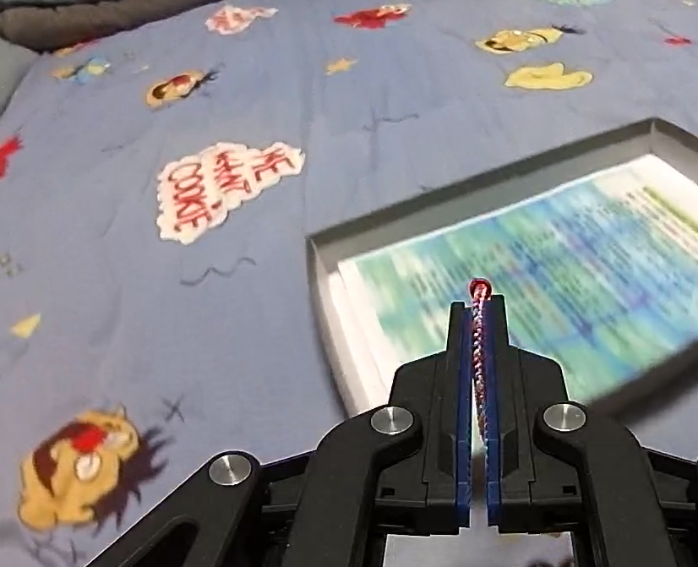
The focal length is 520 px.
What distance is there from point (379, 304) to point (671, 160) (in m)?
0.256

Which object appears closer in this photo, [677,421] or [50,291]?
[677,421]

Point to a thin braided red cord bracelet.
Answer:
(478, 345)

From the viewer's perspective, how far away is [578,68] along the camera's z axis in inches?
20.11

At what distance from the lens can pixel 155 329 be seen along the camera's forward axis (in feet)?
1.159

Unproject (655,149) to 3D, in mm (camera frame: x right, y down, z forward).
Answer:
(246, -104, 358)

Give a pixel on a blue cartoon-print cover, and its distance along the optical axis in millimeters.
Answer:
[141, 307], 371 millimeters

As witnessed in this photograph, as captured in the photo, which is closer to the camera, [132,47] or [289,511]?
[289,511]

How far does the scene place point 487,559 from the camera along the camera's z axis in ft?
0.674

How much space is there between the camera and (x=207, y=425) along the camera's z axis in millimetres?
290

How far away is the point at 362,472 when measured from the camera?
0.243 feet

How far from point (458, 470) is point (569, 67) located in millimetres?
567

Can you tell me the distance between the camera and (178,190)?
47.8 cm

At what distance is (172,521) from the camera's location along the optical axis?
67 mm

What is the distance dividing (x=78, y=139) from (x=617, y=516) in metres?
0.721

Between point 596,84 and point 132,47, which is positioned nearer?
point 596,84

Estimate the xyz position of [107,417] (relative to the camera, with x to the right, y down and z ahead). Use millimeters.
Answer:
(-159, 91, 306)

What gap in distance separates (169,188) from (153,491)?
0.310 meters

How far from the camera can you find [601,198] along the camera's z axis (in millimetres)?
344
